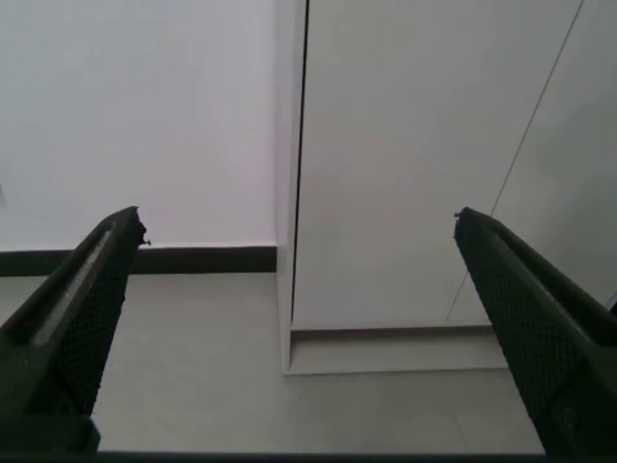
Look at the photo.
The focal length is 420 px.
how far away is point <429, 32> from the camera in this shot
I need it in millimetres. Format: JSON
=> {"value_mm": 346}
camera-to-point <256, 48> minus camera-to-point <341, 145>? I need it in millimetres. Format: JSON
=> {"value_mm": 163}
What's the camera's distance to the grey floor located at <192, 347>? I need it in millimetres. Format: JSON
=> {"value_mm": 667}
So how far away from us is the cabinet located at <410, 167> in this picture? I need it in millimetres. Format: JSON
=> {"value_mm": 425}
